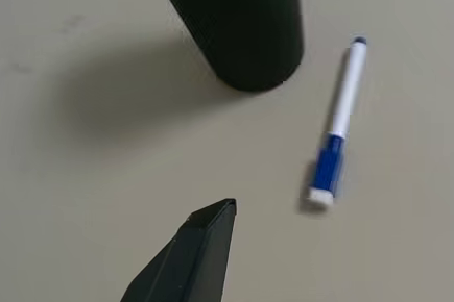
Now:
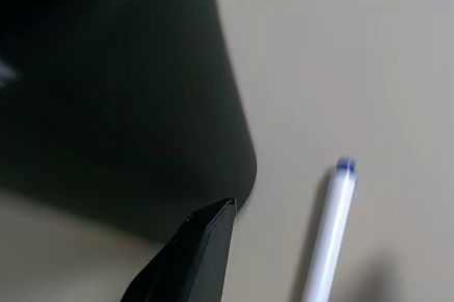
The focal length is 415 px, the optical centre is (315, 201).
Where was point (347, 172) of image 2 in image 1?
[361, 45]
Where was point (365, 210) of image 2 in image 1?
[374, 67]
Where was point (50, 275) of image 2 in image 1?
[183, 112]
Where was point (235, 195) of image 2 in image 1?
[295, 53]
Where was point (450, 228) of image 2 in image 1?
[428, 74]
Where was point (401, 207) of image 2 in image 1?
[396, 64]
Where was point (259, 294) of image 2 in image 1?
[310, 115]
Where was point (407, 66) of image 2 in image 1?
out of view
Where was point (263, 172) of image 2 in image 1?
[310, 50]
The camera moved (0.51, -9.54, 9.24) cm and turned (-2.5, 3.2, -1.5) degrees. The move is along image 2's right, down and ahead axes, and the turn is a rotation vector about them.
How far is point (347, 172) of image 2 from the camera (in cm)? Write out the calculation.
In image 1: (361, 45)
Lens distortion: small
With the camera's turn undone = (361, 45) rotated by (2.5, -3.2, 1.5) degrees = (343, 26)
Disparity in y = 26 − 172 = -146 px
Pixels from centre = 26 − 201 = -175 px
Depth = (focal length × move down − pixels from centre × move ahead) / disparity = (415 × (-9.54) − (-175) × 9.24) / (-146) = (-3959.1 − (-1617)) / (-146) = -2342.1 / (-146) = 16.0 cm
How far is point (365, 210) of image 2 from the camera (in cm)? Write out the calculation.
In image 1: (374, 67)
Lens distortion: small
With the camera's turn undone = (374, 67) rotated by (2.5, -3.2, 1.5) degrees = (355, 49)
Disparity in y = 49 − 210 = -161 px
Pixels from centre = 49 − 201 = -152 px
Depth = (focal length × move down − pixels from centre × move ahead) / disparity = (415 × (-9.54) − (-152) × 9.24) / (-161) = (-3959.1 − (-1404.48)) / (-161) = -2554.62 / (-161) = 15.9 cm
